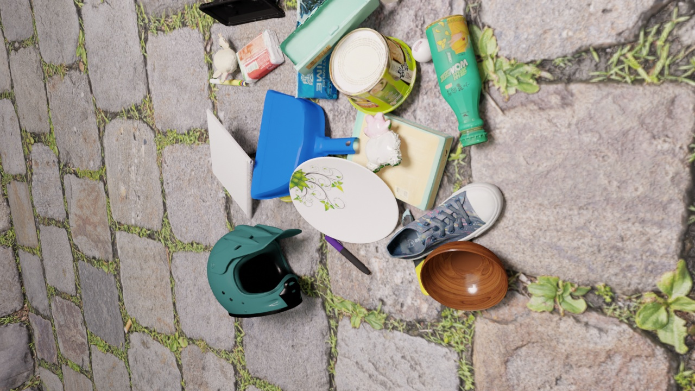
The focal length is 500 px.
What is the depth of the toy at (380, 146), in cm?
90.4
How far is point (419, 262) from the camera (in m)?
0.96
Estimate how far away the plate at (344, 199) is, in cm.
100.1
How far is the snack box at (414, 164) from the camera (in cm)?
94.3
